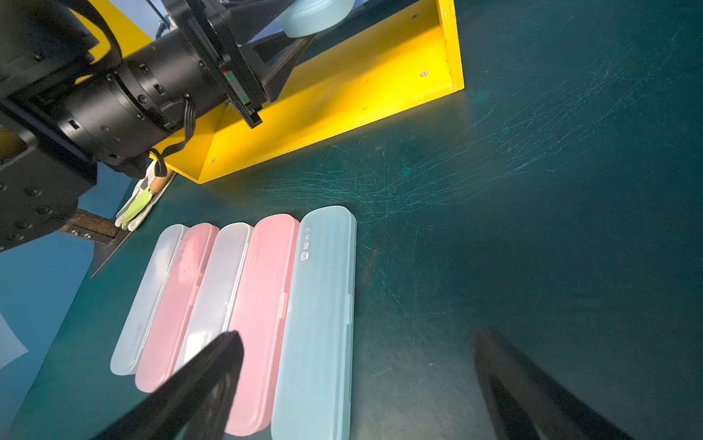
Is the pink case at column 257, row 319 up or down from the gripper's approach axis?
Down
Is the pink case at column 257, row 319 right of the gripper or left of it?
Left
